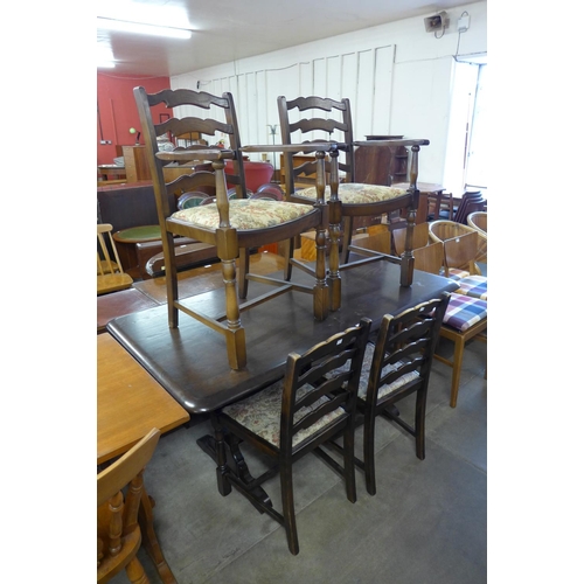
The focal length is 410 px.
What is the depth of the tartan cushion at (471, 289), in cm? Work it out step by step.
Opposite edges: (456, 290), (487, 290)
True span ≈ 20.2 cm
Span in pixels = 487 − 456 = 31 px
Depth = focal length × true span ÷ span in pixels = 410 × 20.2 ÷ 31 = 267.2 cm
